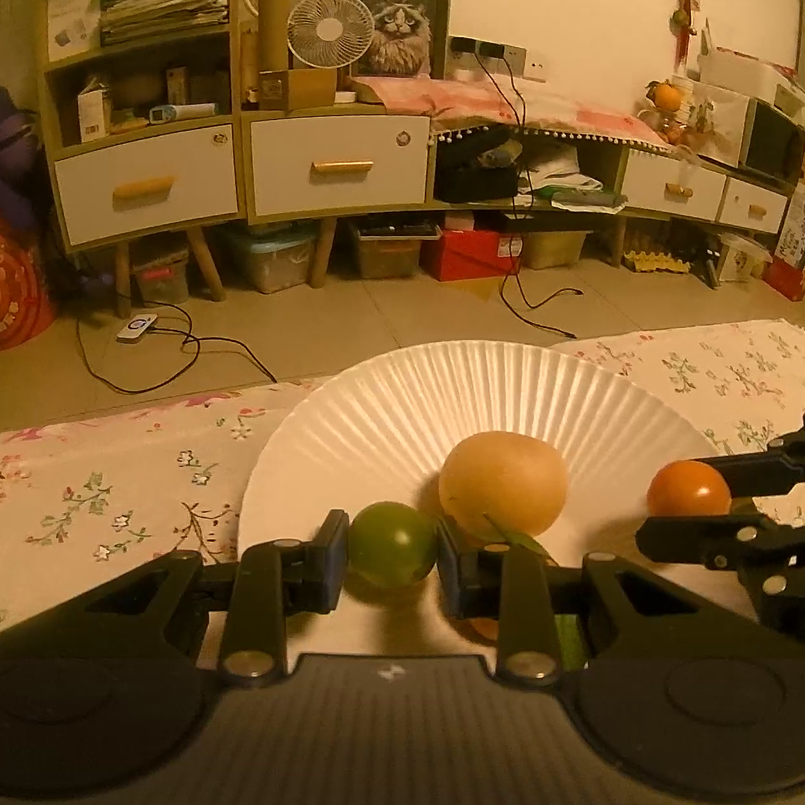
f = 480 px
Which is further into the scene, the small round fruit located at (689, 486) or the white plate?
A) the white plate
B) the small round fruit
=> A
the small brown-yellow fruit located at (507, 481) broader than 0.6 inches
A) Yes
B) No
=> A
